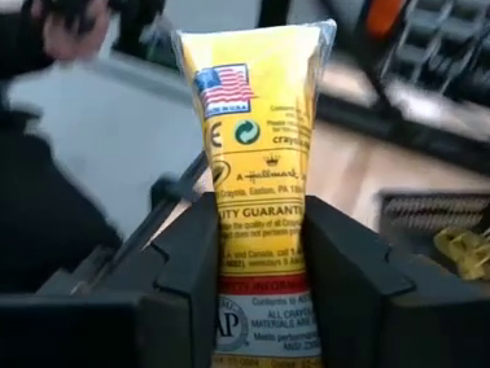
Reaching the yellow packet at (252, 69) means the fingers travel 0.2 centimeters left, 3.6 centimeters up and 0.3 centimeters forward.
